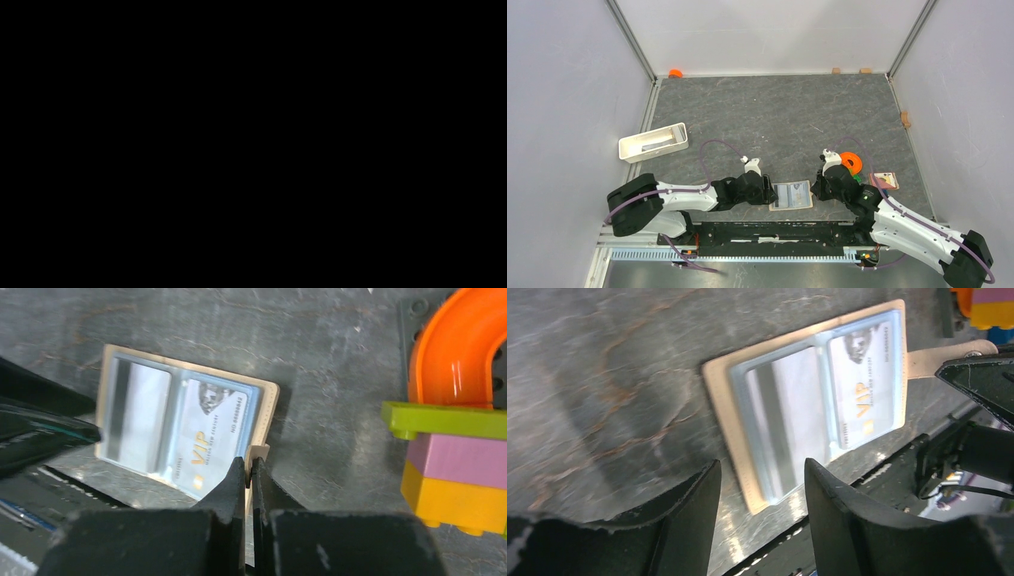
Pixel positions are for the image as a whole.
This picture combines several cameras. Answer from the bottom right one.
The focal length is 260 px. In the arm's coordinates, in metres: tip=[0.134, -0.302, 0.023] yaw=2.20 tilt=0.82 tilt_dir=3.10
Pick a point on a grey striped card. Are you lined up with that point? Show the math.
Grey striped card: at (785, 414)
Where the gripper would land if lowered straight down: (749, 458)
Offset right in the image ~ 0.022 m
Offset up in the image ~ 0.026 m
Image right, in the arm's axes = (cos(yaw), sin(yaw)) = (cos(2.20), sin(2.20)) = (-0.589, 0.808)
Image up, in the arm's axes = (-sin(yaw), cos(yaw)) = (-0.808, -0.589)
Move = offset right * image right + offset up * image up = 0.022 * (-0.589, 0.808) + 0.026 * (-0.808, -0.589) = (-0.034, 0.002) m
New position = tip + move = (0.134, -0.302) + (-0.034, 0.002) = (0.100, -0.300) m
Distance to move = sqrt((-0.034)**2 + 0.002**2) = 0.034 m
Lined up (within 0.02 m)? 0.034 >= 0.02, so no
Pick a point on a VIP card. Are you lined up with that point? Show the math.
VIP card: at (866, 390)
Where the gripper would land if lowered straight down: (749, 458)
Offset right in the image ~ 0.097 m
Offset up in the image ~ 0.036 m
Image right, in the arm's axes = (cos(yaw), sin(yaw)) = (cos(2.20), sin(2.20)) = (-0.589, 0.808)
Image up, in the arm's axes = (-sin(yaw), cos(yaw)) = (-0.808, -0.589)
Move = offset right * image right + offset up * image up = 0.097 * (-0.589, 0.808) + 0.036 * (-0.808, -0.589) = (-0.086, 0.057) m
New position = tip + move = (0.134, -0.302) + (-0.086, 0.057) = (0.048, -0.245) m
Distance to move = sqrt((-0.086)**2 + 0.057**2) = 0.103 m
Lined up (within 0.02 m)? 0.103 >= 0.02, so no
